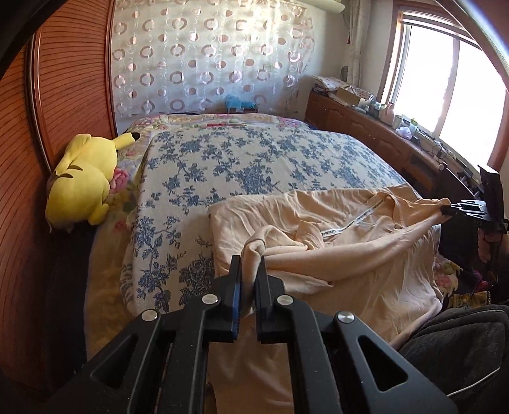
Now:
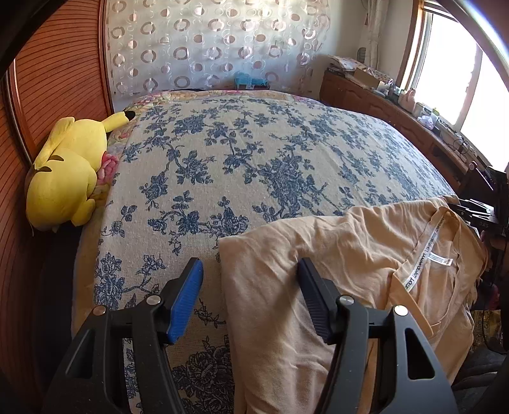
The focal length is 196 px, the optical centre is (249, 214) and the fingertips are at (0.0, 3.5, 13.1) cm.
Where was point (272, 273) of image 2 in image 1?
[236, 216]
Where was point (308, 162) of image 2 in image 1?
[269, 169]
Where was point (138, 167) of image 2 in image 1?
[159, 172]
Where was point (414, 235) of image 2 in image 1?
[346, 210]
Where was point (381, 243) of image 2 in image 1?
[311, 211]
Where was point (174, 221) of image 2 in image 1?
[184, 200]
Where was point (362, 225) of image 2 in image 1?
[294, 199]
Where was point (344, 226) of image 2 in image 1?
[281, 198]
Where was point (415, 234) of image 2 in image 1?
[348, 210]
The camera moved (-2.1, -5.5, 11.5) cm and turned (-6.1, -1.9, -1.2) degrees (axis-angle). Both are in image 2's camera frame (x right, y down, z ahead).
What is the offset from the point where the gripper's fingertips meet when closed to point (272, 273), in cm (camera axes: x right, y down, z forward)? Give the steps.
Same point in image 1: (236, 216)
Lens distortion: small
Without the rotation = (236, 216) rotated by (6.1, 1.9, 1.2) degrees = (243, 195)
Disparity in y = 195 − 273 = -78 px
Pixels from centre = 195 − 214 = -19 px
Depth = (focal length × move down − pixels from centre × move ahead) / disparity = (196 × (-5.5) − (-19) × 11.5) / (-78) = (-1078 − (-218.5)) / (-78) = -859.5 / (-78) = 11.0 cm
Right of the camera = (x − centre x) × depth / focal length = (272 − 249) × 11.0 / 196 = 1.3 cm
Down from the camera = (y − centre y) × depth / focal length = (273 − 214) × 11.0 / 196 = 3.3 cm
Offset = (right, down, depth) − fingertips = (1.3, 3.3, 11.0) − (0.0, 3.5, 13.1) = (1.3, -0.2, -2.1) cm
If I closed now, would that point be between the fingertips? yes
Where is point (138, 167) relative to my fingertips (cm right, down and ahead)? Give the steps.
Same point in image 1: (159, 172)
Lens distortion: too large to triangulate
Depth by eye ≈ 18.1 cm
Right of the camera ≈ -11.9 cm
Down from the camera ≈ -5.0 cm
Offset = (right, down, depth) − fingertips = (-11.9, -5.0, 18.1) − (0.0, 3.5, 13.1) = (-11.9, -8.5, 5.0) cm
If I closed now, would that point be between the fingertips? no
